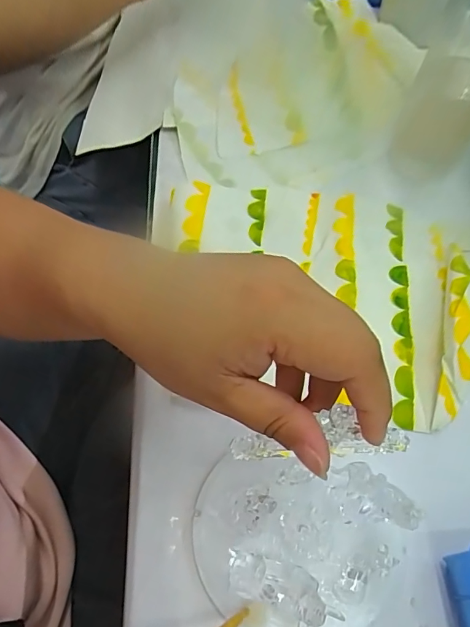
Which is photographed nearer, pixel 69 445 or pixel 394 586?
pixel 394 586

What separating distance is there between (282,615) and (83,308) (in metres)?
0.199

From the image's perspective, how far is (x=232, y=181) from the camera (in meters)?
0.434

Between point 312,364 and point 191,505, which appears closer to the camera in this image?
point 312,364

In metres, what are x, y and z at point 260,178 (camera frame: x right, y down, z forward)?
(0.021, -0.115, 0.444)

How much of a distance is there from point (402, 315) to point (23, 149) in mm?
534

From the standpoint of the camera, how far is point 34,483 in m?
0.373

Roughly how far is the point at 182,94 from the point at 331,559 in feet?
1.510

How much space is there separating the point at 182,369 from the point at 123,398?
0.258m

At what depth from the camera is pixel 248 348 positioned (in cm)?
16.4

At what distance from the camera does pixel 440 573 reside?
0.833 ft

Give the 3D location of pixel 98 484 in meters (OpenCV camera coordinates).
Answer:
(-0.139, 0.176, 0.416)

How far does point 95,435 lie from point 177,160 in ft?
0.906

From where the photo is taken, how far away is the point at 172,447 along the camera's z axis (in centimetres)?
29.1

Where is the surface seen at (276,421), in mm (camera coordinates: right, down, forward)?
(16, 45, 174)

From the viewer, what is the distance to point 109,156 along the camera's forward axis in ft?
2.032

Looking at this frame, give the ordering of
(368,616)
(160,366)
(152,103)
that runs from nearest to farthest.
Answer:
(160,366) → (368,616) → (152,103)

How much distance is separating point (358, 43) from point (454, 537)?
544mm

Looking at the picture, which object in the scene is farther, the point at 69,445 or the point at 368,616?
the point at 69,445

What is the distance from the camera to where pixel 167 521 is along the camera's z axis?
0.866 ft

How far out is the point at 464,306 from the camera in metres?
0.328

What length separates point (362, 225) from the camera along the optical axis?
1.376 ft

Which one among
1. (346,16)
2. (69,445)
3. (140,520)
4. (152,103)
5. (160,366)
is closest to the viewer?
(160,366)
